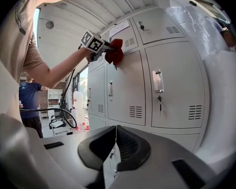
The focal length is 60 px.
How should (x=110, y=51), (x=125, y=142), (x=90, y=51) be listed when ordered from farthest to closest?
1. (x=110, y=51)
2. (x=90, y=51)
3. (x=125, y=142)

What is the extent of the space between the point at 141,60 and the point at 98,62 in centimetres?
39.1

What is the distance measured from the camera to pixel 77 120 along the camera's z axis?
1.286 metres

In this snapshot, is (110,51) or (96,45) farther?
(110,51)

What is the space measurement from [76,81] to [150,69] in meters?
3.772

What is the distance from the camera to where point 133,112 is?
1.013 feet

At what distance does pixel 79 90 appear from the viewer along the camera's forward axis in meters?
2.636

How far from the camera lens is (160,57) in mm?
230

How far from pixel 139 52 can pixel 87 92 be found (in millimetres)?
579

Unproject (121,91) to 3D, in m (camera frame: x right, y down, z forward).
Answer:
(0.019, -0.017, 0.357)

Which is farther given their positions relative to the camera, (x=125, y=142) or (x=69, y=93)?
(x=69, y=93)

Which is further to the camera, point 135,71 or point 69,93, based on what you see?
point 69,93

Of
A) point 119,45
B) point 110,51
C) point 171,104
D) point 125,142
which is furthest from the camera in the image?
point 110,51

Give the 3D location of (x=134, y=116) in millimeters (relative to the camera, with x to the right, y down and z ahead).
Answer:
(91, 116, 302)

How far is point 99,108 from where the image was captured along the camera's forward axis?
0.474 meters

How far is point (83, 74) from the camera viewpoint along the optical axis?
8.082ft

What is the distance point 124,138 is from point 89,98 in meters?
0.580

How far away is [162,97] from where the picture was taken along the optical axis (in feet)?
0.756

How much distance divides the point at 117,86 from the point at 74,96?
159.8 cm

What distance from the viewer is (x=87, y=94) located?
0.598 meters

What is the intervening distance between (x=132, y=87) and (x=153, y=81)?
0.367 feet

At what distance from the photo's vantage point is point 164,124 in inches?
8.51

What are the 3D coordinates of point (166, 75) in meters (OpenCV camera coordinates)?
(0.219, -0.088, 0.219)
